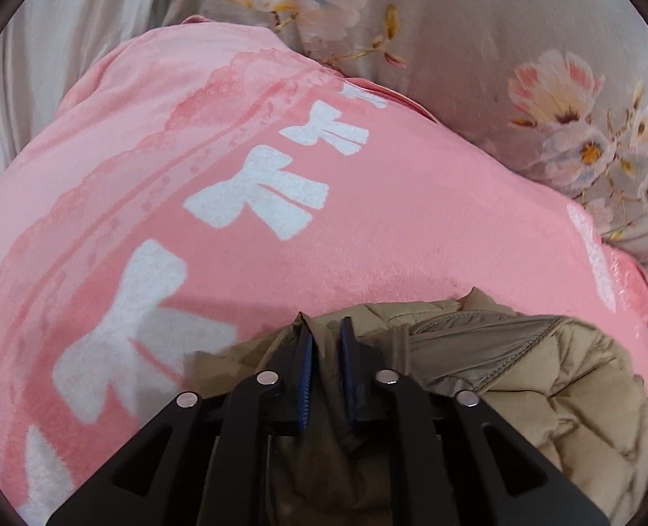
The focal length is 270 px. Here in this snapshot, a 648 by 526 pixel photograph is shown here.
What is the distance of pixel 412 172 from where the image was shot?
0.289m

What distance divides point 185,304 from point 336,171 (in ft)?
0.613

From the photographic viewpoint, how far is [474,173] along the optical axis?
0.325 m

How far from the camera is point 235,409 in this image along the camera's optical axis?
6.2 cm

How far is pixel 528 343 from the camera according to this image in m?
0.117

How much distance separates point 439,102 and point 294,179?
0.372m

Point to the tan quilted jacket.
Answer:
(542, 388)

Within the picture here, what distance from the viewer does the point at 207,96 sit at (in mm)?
249

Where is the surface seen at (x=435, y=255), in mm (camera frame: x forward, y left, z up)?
(216, -97, 6)

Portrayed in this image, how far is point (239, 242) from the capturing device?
6.66 inches

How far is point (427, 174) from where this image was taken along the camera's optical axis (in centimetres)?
29.5

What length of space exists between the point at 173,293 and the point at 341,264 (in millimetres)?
110

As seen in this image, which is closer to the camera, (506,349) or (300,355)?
(300,355)

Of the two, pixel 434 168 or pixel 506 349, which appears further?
pixel 434 168

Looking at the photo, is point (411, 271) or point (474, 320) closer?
point (474, 320)

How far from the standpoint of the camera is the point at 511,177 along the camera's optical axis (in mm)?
362

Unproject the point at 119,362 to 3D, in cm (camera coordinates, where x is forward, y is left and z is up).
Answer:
(10.0, 10.7, -5.2)

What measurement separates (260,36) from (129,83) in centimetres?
25.6
